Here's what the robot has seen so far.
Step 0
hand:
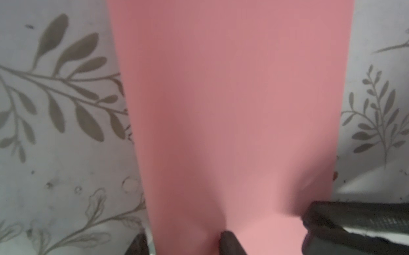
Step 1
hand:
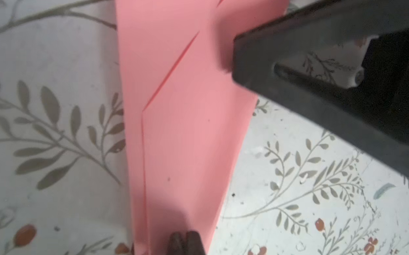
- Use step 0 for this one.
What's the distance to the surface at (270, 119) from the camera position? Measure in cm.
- About 9.3 cm.
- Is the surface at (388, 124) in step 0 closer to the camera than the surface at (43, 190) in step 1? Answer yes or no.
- No.
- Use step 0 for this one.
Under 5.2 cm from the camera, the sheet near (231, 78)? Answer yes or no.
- No.
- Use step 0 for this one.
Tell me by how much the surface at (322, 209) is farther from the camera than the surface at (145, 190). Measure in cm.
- About 2.4 cm.
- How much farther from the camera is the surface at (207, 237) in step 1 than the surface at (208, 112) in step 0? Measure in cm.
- 2.3 cm.
